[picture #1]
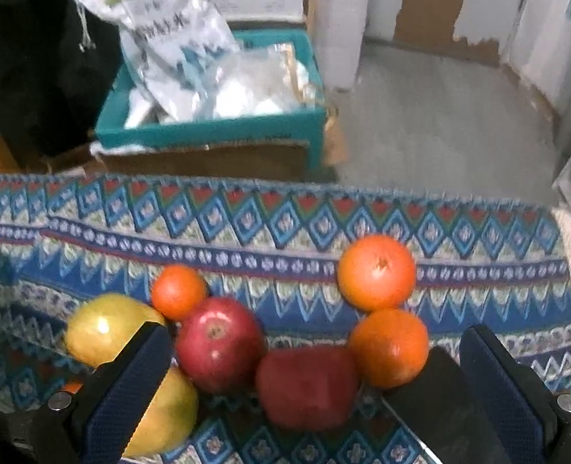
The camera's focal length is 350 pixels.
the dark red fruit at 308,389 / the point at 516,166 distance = 110.0 centimeters.
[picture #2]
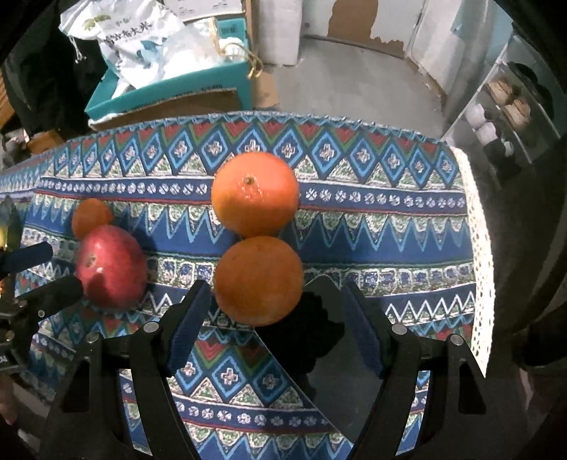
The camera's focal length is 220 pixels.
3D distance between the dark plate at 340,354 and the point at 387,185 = 16.2 centimeters.
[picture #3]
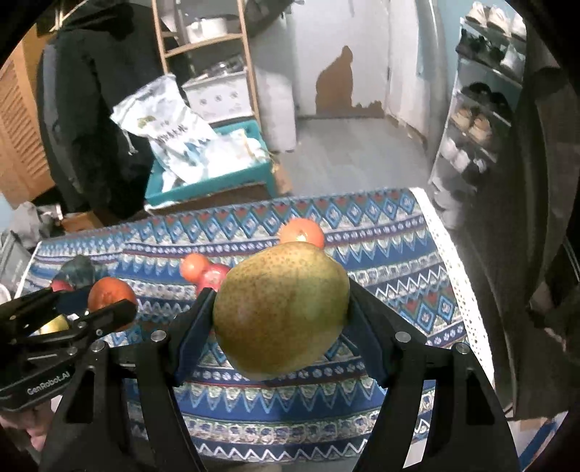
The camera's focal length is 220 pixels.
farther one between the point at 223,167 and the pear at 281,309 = The point at 223,167.
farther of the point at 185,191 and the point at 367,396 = The point at 185,191.
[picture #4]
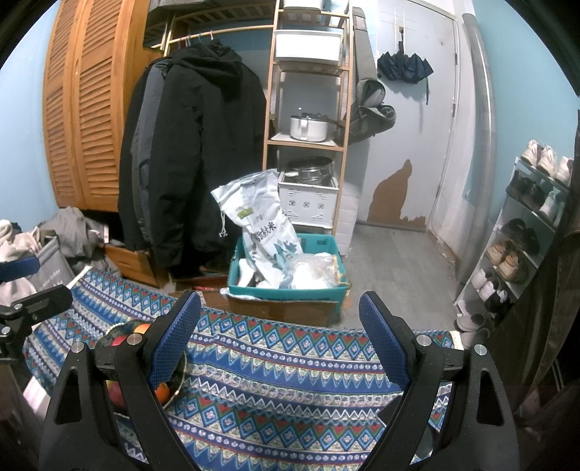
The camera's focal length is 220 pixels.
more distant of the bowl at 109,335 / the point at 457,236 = The point at 457,236.
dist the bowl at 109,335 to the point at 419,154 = 194.4 centimeters.
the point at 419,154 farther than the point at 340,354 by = 95.4 centimeters.
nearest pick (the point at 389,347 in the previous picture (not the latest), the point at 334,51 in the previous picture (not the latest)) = The point at 389,347 in the previous picture (not the latest).
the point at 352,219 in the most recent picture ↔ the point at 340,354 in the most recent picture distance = 90.3 centimeters.
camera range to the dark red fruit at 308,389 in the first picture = 21.1 centimeters.
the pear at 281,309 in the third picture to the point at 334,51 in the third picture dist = 167.2 centimeters.
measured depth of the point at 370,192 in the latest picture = 159.7 centimeters.
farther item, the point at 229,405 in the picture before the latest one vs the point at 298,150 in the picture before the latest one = The point at 298,150 in the picture before the latest one.
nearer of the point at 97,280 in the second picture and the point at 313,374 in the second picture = The point at 97,280 in the second picture.
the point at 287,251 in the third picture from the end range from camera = 13.7 centimeters.
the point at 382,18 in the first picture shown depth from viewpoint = 132.1 centimeters.
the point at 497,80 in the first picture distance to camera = 130.7 centimeters.
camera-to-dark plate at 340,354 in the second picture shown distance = 14.8 centimeters.
